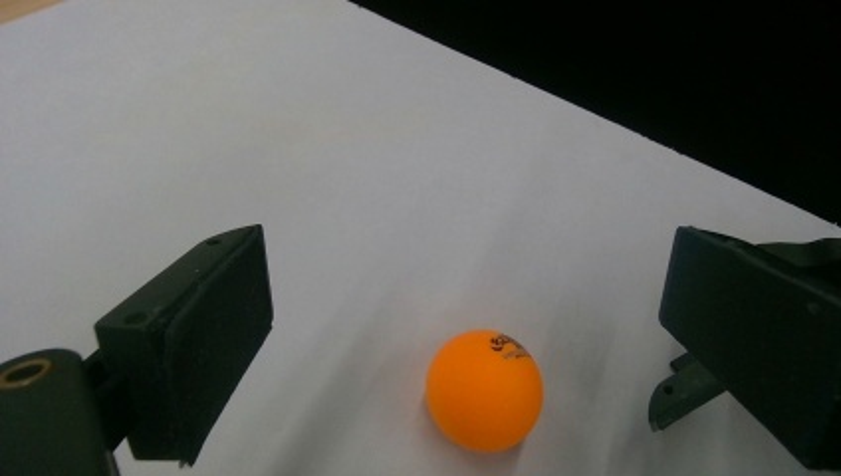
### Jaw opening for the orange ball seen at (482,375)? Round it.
4 cm

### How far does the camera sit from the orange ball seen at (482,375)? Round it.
13 cm

